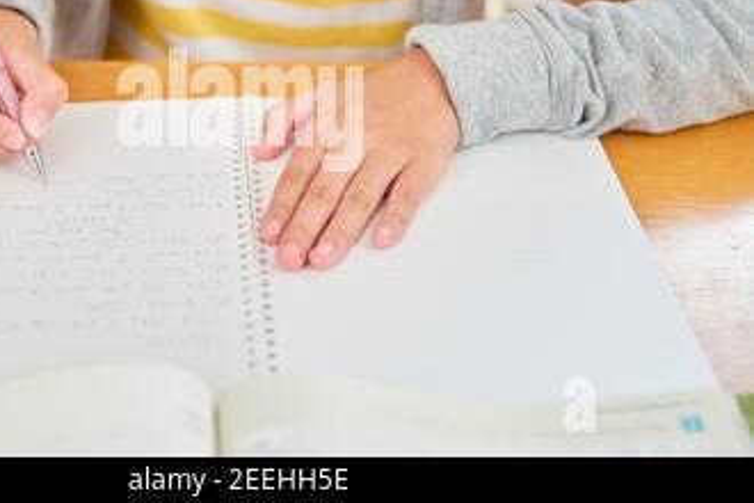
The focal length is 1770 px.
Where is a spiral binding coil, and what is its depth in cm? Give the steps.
Position in the image: (254, 254)
Opposite edges: (238, 101), (263, 371)
Apparent span = sqrt((263 - 238)**2 + (371 - 101)**2) = 271 px
True span ~ 12.5 cm
Distance from the camera = focal length * true span / apparent span = 1770 * 12.5 / 271 = 81.6 cm
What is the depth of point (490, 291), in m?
0.809
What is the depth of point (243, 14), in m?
1.129
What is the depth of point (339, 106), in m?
0.925
